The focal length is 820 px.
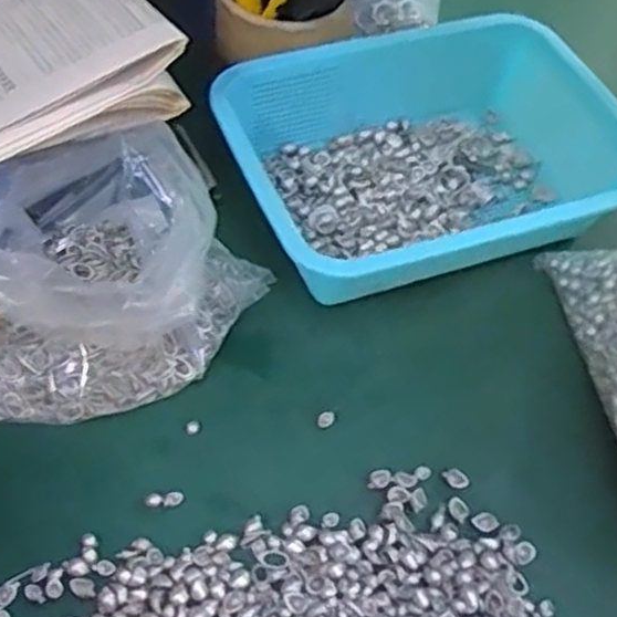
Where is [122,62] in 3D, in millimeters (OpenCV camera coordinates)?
(-109, -143, 481)

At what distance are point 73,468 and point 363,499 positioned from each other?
16.7 cm

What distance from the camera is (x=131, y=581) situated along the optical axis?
1.370ft

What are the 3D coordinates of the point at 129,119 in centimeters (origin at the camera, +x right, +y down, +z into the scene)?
(-11.0, -11.6, 50.6)

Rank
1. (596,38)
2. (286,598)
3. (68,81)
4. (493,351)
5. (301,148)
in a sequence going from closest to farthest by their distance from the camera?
(286,598) < (68,81) < (493,351) < (301,148) < (596,38)

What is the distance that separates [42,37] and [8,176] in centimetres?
8.9

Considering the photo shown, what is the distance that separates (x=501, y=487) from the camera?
0.475 metres

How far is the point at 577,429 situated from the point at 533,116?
10.25 inches

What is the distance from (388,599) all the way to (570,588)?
0.336 ft

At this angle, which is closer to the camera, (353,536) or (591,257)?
(353,536)

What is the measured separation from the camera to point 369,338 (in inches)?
21.15

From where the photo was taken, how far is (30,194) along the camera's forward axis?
526mm

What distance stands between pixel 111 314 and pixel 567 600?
0.292 metres

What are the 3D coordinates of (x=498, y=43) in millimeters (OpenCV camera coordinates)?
(142, -199, 627)

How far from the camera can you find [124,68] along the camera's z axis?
483 mm

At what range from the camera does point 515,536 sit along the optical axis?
0.455 m

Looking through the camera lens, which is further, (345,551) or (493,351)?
(493,351)

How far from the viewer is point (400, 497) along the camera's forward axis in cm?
46.4

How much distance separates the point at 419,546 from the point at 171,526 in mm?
137

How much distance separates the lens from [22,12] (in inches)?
21.02

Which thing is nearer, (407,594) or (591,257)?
(407,594)

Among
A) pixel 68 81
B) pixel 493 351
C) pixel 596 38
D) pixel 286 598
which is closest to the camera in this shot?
pixel 286 598

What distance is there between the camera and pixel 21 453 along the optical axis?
466 millimetres
